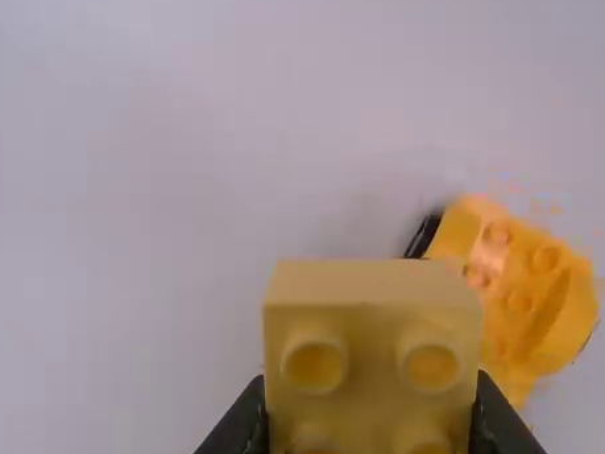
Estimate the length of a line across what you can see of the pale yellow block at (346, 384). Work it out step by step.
True span ≈ 3.4 cm
Endpoints: (267, 386), (475, 383)
Span in pixels = √((475 − 267)² + (386 − 383)²) = 208 px
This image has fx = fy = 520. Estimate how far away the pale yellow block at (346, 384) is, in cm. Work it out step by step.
Depth = focal length × true span / span in pixels = 520 × 3.4 / 208 = 8.5 cm
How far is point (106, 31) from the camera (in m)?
0.186
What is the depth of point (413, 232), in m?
0.186
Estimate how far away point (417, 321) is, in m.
0.081
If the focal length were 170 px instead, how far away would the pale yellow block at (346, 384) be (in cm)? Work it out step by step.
Depth = focal length × true span / span in pixels = 170 × 3.4 / 208 = 2.8 cm
